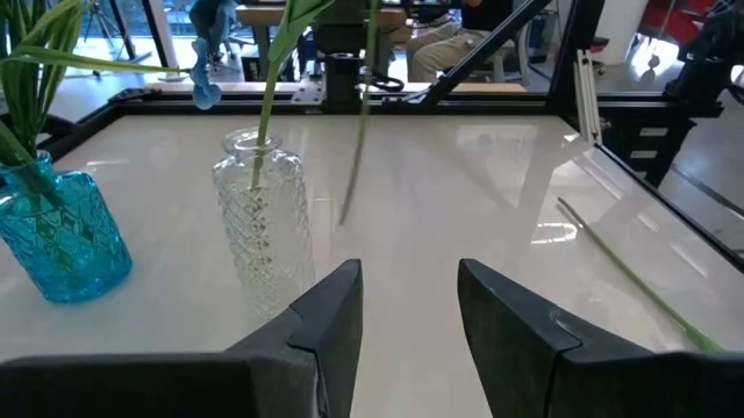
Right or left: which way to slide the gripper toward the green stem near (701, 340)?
right
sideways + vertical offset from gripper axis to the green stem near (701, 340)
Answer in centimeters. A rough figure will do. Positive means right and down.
23, 12
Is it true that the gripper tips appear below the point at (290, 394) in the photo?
no
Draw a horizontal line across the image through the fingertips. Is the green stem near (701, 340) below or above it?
below
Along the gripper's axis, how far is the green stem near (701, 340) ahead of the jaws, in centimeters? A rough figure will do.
13
